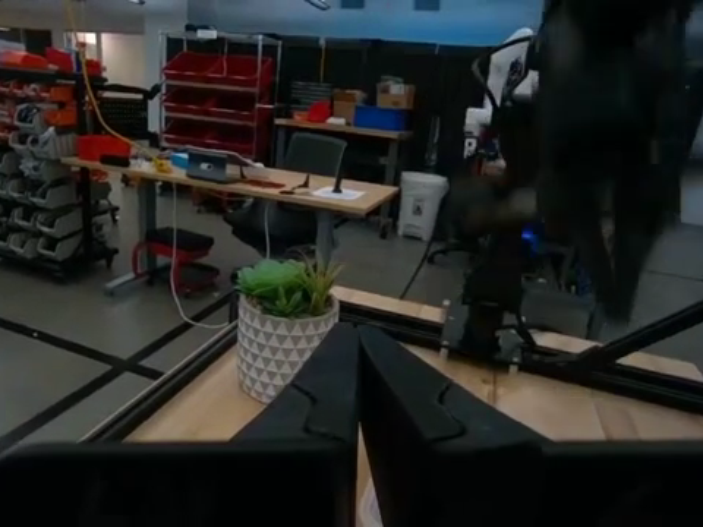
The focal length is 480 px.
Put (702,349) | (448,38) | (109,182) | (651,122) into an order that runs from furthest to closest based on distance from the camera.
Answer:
(448,38) > (109,182) > (702,349) > (651,122)

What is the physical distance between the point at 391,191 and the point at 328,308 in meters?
2.244

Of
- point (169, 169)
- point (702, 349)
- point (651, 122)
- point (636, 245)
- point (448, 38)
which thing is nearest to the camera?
point (651, 122)

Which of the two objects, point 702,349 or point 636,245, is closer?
point 636,245

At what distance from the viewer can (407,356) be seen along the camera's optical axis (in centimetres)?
8.8

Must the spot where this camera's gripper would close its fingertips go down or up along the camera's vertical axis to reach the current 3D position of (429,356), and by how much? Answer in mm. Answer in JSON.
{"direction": "down", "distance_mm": 134}

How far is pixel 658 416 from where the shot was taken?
704mm

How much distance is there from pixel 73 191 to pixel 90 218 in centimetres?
22.3

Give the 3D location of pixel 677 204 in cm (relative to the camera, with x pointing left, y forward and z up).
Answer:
(-17.6, 27.0, 3.2)

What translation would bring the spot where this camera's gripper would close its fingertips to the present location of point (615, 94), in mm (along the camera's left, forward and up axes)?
(-127, 132, 103)

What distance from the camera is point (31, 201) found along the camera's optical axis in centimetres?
294.1

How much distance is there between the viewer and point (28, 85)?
9.323 ft

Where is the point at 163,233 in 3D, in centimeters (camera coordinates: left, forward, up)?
(130.3, 318.1, 20.8)

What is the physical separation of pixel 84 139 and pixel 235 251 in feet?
4.486

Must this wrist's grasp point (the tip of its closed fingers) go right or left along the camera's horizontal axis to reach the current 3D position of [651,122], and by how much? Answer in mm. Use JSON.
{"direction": "right", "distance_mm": 146}

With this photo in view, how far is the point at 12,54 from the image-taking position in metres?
2.956

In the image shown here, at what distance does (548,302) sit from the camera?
2.900 metres

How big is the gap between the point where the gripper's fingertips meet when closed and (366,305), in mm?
816

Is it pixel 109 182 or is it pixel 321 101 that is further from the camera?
pixel 321 101

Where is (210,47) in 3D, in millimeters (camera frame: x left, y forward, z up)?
(1578, 5166, 2405)

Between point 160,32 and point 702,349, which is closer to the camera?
point 702,349

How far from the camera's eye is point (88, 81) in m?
2.823

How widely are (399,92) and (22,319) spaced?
3940 mm

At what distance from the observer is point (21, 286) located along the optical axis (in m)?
2.835

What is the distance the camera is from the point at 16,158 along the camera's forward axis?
297.5 cm

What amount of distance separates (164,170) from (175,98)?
3.050 meters

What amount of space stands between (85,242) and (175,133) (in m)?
2.502
